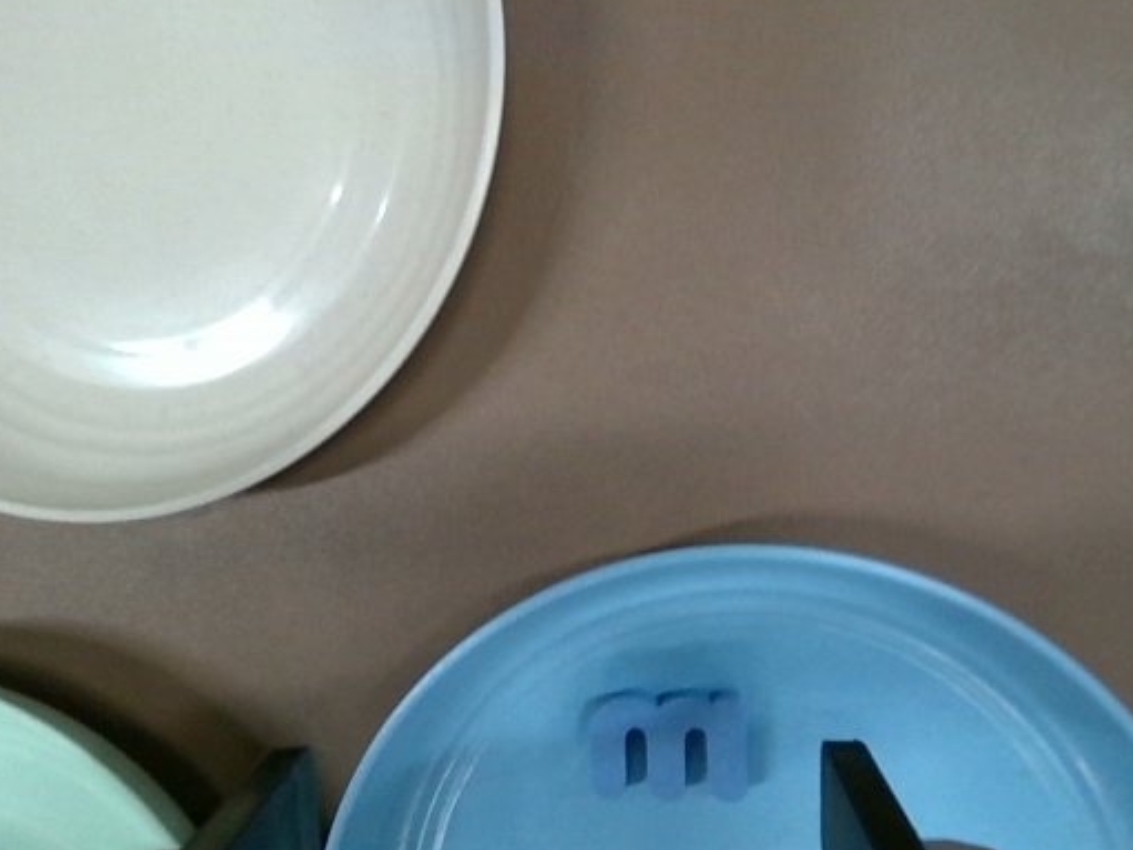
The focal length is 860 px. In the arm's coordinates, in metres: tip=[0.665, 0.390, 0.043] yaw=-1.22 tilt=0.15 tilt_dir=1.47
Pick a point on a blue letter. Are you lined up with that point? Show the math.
Blue letter: at (672, 742)
Spot straight below the gripper: (602, 690)
Gap right in the picture ≈ 0.016 m
Gap up in the picture ≈ -0.011 m
Picture right, in the arm's axes = (cos(yaw), sin(yaw)) = (cos(-1.22), sin(-1.22)) = (0.344, -0.939)
Picture up, in the arm's axes = (-sin(yaw), cos(yaw)) = (0.939, 0.344)
Move = gap right · picture right + gap up · picture up = 0.016 · (0.344, -0.939) + (-0.011) · (0.939, 0.344) = (-0.005, -0.019) m
New position = tip + move = (0.665, 0.390) + (-0.005, -0.019) = (0.660, 0.371) m
Distance to move = √((-0.005)² + (-0.019)²) = 0.01965 m
Lined up (within 0.02 m)? 0.01965 < 0.02, so yes
